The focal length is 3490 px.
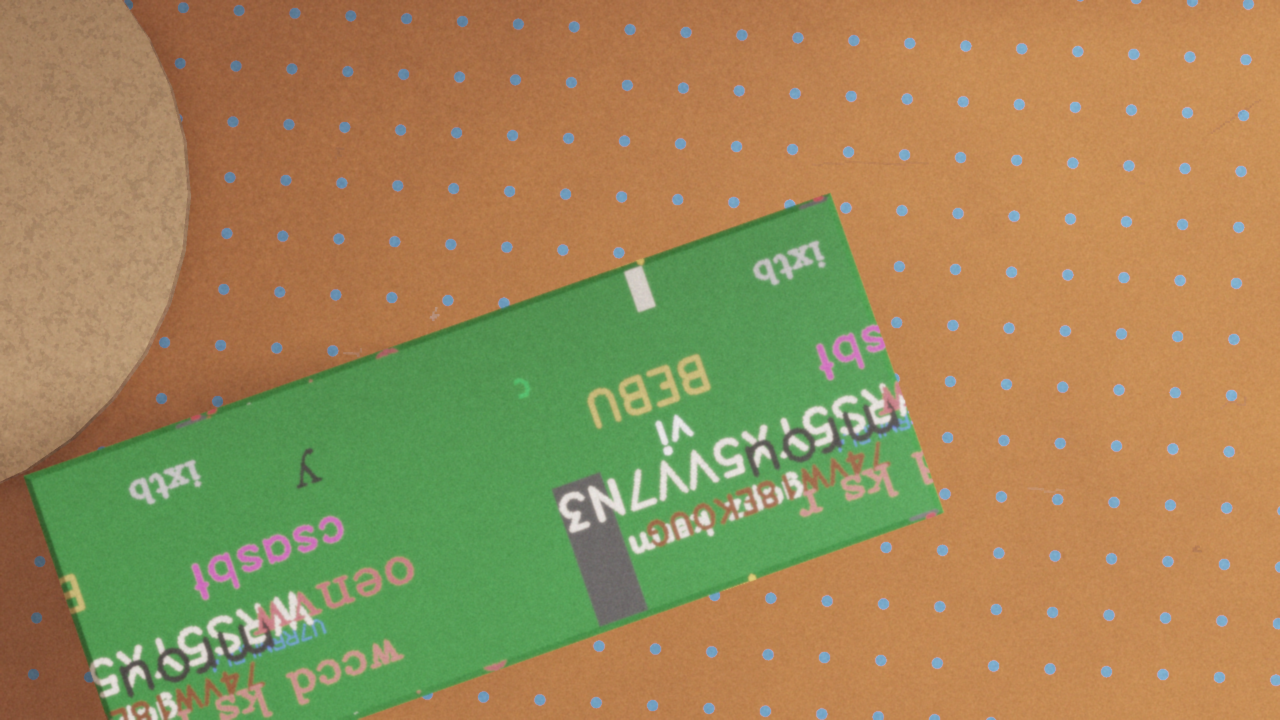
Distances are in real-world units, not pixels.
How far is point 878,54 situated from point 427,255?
7.8 centimetres

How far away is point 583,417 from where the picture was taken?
0.387 m

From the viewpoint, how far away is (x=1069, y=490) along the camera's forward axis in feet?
1.796

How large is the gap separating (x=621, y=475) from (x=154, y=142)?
0.182 metres

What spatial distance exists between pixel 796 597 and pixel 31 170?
0.450 feet

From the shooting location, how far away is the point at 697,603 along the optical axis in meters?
0.547

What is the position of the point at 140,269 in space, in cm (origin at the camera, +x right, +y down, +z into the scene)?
(-7.8, -1.4, 54.6)

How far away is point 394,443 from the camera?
387 mm

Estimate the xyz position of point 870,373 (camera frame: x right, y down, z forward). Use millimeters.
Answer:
(26, 2, 387)

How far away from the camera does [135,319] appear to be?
54.5 centimetres

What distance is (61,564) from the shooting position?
1.268ft

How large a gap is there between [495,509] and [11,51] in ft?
0.630

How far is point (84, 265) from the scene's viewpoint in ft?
1.791

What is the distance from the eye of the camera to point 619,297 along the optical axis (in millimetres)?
388
